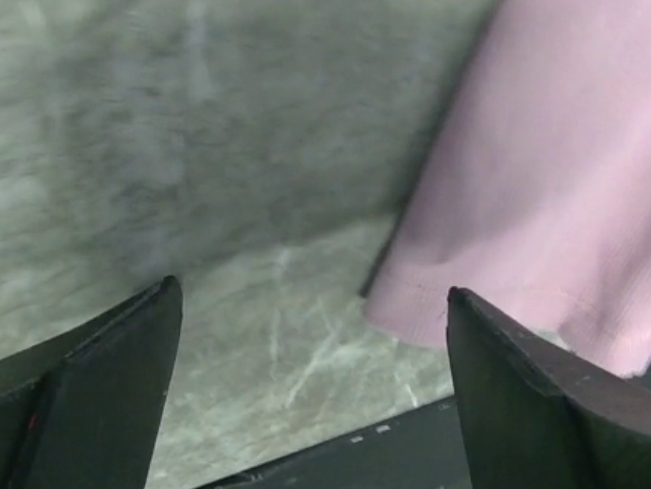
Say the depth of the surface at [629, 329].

19.4 centimeters

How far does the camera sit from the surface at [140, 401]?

12.2 centimeters

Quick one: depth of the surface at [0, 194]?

12.4 centimeters

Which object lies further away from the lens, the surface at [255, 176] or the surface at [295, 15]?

the surface at [255, 176]

